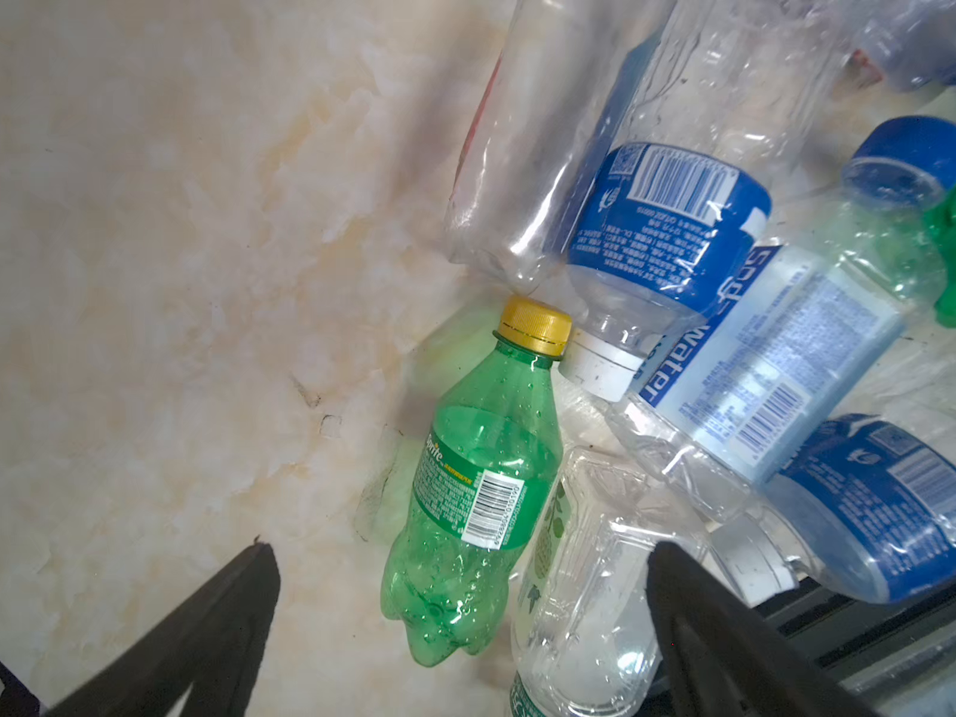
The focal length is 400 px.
between the green bottle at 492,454 and the yellow cap at 536,327, the smaller one irl is the yellow cap.
As the camera sees it, getting the yellow cap at 536,327 to the green bottle at 492,454 takes a move of 0.7 inches to the left, 1.9 inches down and 0.1 inches back.
